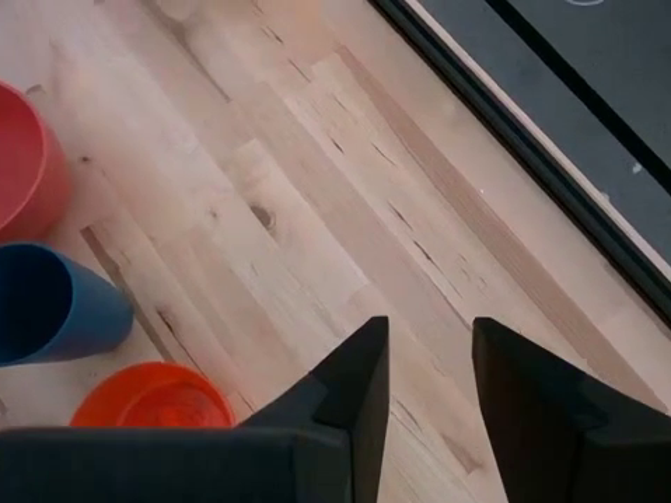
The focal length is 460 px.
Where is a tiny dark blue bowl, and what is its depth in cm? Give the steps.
Location: (21, 303)
Edges: (31, 245), (42, 362)
Size in the image = √((42 − 31)² + (362 − 245)²) = 118 px
Physical size ≈ 7.8 cm
Distance from the camera = focal length × physical size ÷ size in the image = 460 × 7.8 ÷ 118 = 30.4 cm
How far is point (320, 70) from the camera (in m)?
0.456
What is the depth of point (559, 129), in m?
1.554
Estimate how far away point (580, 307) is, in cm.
40.3
